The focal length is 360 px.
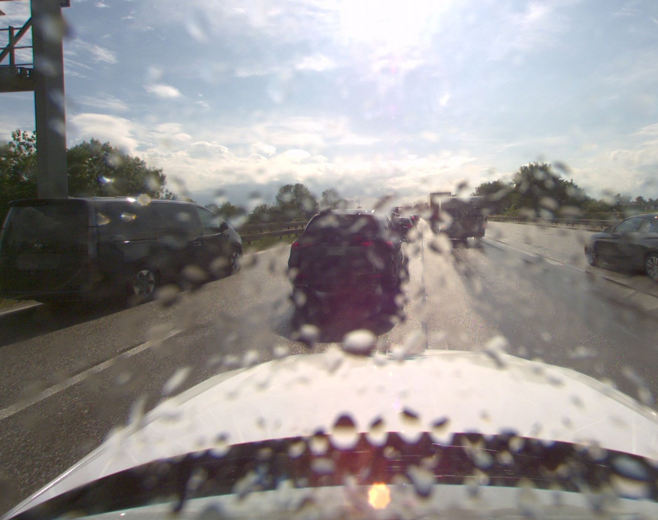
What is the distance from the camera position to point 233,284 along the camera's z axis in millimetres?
8971

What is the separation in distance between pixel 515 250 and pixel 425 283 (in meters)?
7.67

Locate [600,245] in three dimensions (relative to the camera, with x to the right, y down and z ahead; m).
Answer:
(7.19, -0.31, 8.58)

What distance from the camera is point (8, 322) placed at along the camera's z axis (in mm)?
6670

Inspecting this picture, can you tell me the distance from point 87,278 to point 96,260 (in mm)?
296

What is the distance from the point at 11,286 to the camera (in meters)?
6.46

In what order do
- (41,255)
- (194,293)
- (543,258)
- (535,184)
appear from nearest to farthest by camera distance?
(41,255) < (194,293) < (543,258) < (535,184)

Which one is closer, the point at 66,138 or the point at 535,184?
the point at 66,138

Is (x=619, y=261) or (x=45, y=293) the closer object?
(x=45, y=293)

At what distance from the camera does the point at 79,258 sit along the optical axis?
20.9ft

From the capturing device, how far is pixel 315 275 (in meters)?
5.72

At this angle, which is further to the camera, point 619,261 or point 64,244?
point 619,261

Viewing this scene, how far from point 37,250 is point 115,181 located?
37.2 meters

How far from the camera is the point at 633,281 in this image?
262 inches

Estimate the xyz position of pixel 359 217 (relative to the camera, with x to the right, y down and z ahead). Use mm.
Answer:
(511, -655, 5608)

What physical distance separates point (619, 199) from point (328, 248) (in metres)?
51.3

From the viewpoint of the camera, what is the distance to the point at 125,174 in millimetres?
40176

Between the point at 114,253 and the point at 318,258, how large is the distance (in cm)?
350

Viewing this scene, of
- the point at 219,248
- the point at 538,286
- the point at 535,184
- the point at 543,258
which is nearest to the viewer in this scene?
the point at 538,286

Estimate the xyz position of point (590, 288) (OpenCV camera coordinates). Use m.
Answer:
(5.00, 0.58, 6.33)

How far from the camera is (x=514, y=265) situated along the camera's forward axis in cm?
969

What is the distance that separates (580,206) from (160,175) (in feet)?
187

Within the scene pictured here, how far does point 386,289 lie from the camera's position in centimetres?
558
